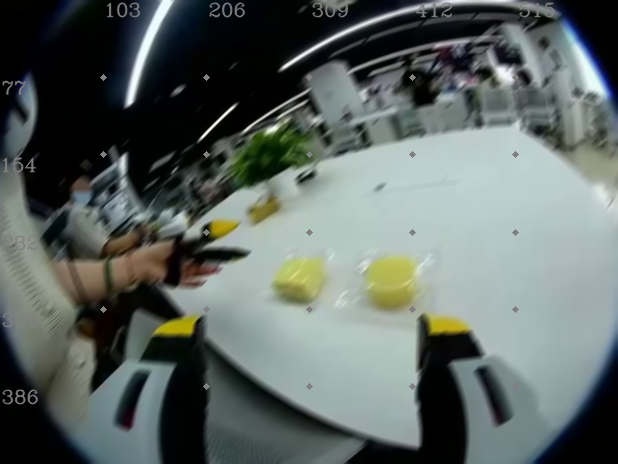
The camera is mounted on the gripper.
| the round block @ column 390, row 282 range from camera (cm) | 26.8 |
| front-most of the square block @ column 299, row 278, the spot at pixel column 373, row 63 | square block @ column 299, row 278 |
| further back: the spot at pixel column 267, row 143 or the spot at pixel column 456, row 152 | spot at pixel column 267, row 143 |
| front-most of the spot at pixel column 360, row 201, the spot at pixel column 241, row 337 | spot at pixel column 241, row 337 |
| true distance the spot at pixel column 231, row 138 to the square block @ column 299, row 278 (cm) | 554.5 |
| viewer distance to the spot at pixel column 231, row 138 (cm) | 483.9 |
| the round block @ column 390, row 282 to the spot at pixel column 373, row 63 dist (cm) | 651.0 |
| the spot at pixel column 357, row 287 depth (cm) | 33.9 |
